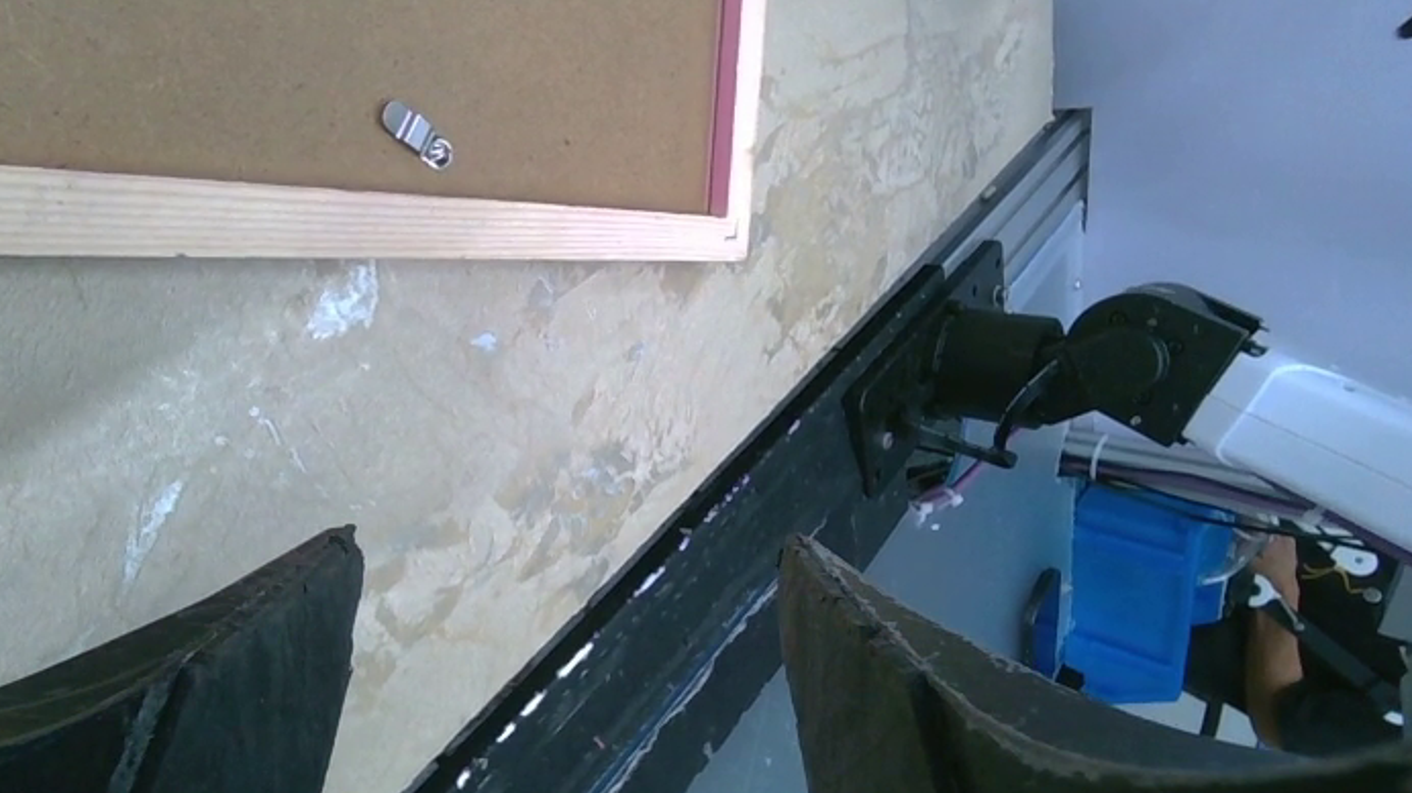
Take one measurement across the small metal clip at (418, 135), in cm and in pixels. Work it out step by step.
True size ≈ 2.1 cm
Endpoints: (385, 106), (449, 162)
Size in the image = √((449 - 385)² + (162 - 106)²) = 85 px
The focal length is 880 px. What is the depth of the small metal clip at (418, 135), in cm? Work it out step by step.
Distance from the camera = focal length × true size / size in the image = 880 × 2.1 / 85 = 21.7 cm
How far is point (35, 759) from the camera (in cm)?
6.3
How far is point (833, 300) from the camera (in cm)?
41.5
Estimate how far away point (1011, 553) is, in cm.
71.5
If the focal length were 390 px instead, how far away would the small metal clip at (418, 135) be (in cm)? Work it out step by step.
Distance from the camera = focal length × true size / size in the image = 390 × 2.1 / 85 = 9.6 cm
